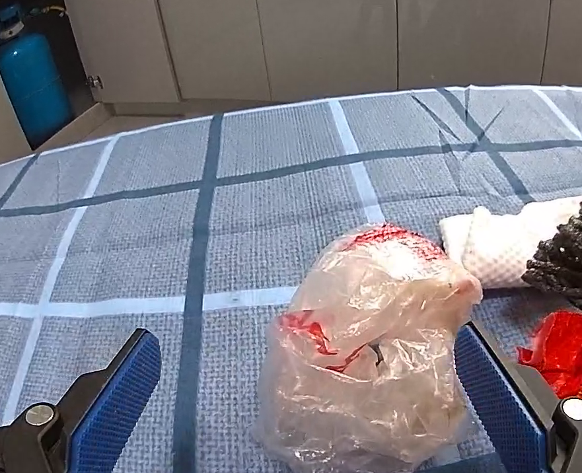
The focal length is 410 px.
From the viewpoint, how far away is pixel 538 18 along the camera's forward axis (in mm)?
812

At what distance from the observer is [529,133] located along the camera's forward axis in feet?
0.932

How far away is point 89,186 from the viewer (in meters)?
0.309

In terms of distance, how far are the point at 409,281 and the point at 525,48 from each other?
1.104 metres

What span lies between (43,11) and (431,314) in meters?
1.899

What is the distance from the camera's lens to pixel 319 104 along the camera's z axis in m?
0.348

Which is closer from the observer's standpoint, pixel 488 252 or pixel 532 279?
pixel 532 279

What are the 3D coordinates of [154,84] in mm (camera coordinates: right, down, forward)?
(-538, -586, 1453)

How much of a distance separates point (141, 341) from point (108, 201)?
217 mm

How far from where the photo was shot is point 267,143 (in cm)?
31.2

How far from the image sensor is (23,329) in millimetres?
205

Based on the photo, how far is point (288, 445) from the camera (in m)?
0.107

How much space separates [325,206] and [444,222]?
0.246ft

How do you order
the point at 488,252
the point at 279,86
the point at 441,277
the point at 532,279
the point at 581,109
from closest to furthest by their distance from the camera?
the point at 441,277, the point at 532,279, the point at 488,252, the point at 581,109, the point at 279,86

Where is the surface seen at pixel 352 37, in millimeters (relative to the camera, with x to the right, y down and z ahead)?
(175, -574, 1070)

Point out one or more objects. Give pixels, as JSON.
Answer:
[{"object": "crumpled clear plastic bag", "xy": [368, 355]}]

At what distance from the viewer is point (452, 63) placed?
1.008m

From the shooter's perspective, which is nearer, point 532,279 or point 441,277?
point 441,277
